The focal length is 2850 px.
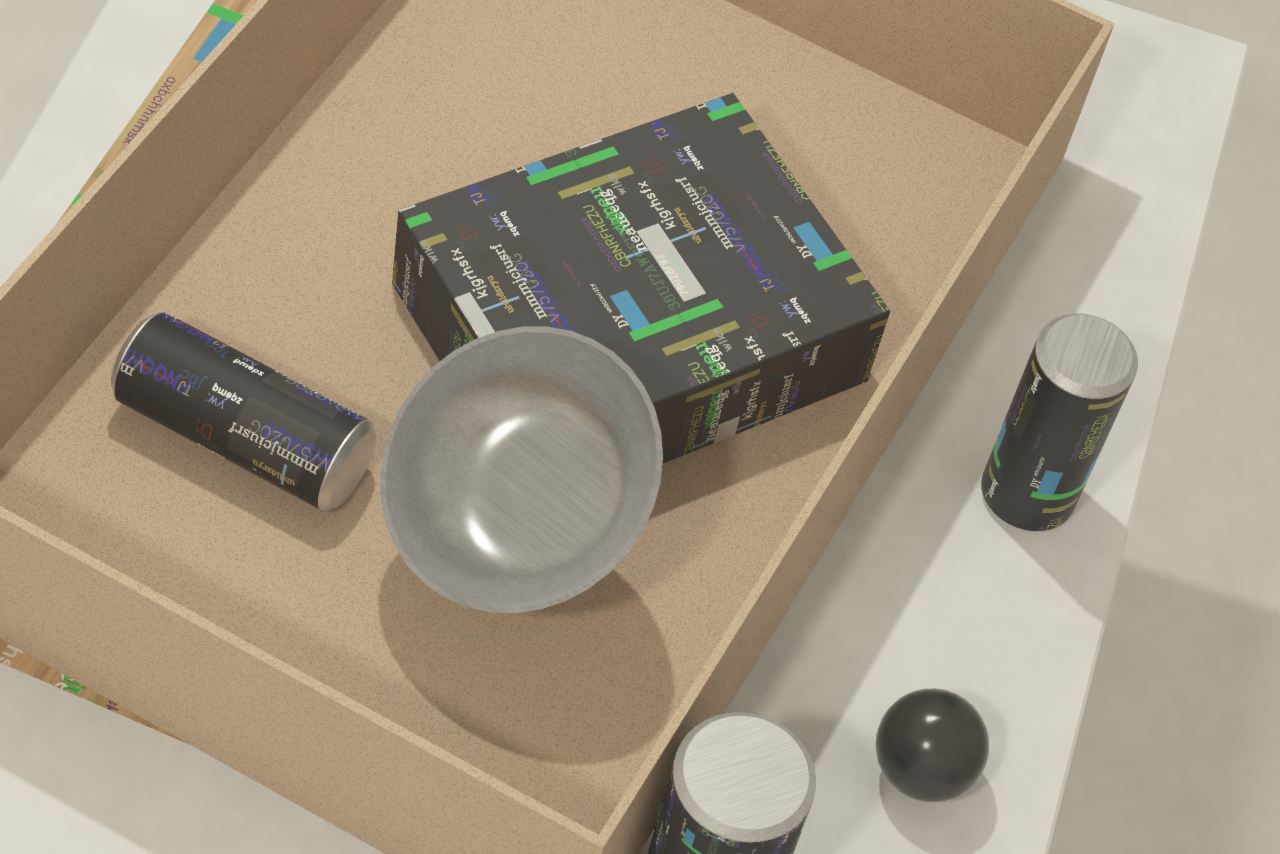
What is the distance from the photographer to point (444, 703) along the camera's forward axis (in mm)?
1434

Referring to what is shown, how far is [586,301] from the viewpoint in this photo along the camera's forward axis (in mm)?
1506

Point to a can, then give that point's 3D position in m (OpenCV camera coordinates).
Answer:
(1058, 421), at (0.214, -0.003, 1.456)

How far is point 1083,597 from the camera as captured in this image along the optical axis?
152.3 centimetres

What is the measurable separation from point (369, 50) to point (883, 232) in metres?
0.320

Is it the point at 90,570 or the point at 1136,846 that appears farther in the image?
the point at 1136,846

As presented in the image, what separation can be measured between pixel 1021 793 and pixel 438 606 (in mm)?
312

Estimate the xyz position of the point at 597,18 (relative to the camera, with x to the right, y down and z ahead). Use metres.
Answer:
(-0.025, -0.245, 1.712)

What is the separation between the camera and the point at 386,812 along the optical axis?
1.353 metres

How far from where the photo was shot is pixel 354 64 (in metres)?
1.668

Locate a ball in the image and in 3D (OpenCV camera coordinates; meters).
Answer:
[932,745], at (0.143, 0.156, 1.399)

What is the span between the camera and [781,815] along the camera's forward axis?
1.288 m

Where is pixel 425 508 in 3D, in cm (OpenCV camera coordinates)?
(-10.8, 4.1, 143.7)

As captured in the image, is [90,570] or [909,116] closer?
[90,570]

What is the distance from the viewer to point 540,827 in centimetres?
128.5

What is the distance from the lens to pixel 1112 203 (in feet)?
5.525

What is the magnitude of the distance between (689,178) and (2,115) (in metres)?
1.020

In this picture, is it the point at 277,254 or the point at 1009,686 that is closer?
the point at 1009,686

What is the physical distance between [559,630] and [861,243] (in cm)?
31.9
